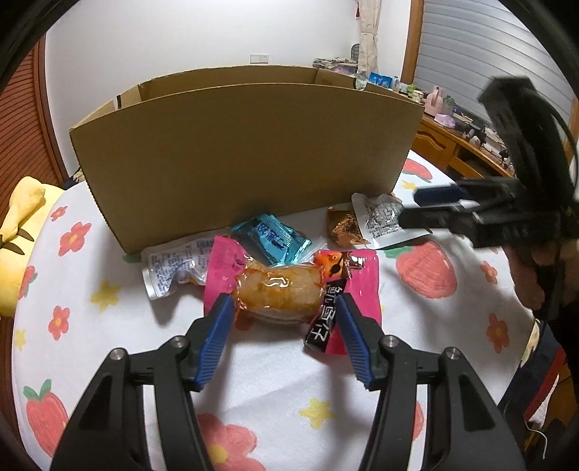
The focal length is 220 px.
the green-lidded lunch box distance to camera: green-lidded lunch box not found
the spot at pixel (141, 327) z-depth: 0.122 m
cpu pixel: not in view
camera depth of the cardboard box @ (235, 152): 0.139 m
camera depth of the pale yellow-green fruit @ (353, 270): not in frame
